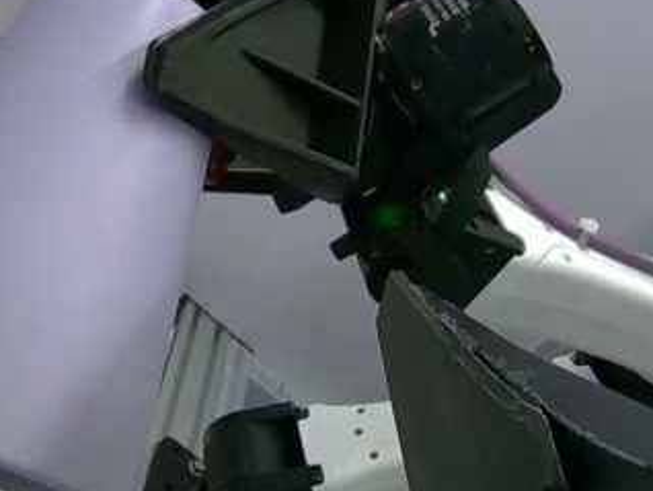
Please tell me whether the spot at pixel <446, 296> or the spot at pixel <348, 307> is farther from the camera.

The spot at pixel <348, 307>

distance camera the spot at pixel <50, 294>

15.4cm

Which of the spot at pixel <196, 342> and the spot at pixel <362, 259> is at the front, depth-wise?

The spot at pixel <362, 259>

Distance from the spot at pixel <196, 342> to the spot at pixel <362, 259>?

46.2cm

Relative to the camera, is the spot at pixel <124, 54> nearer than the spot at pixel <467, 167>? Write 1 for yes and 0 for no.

1

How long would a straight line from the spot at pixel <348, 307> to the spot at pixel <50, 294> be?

69.6cm

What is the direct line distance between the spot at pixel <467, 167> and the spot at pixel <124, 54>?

21.0cm

